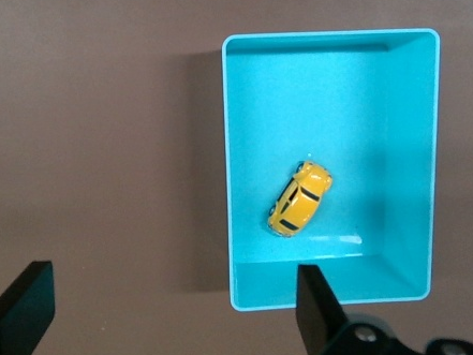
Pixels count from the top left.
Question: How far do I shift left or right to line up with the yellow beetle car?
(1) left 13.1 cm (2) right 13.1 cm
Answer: 2

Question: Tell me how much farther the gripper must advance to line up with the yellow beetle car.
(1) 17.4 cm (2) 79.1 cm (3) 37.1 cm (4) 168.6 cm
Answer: 3

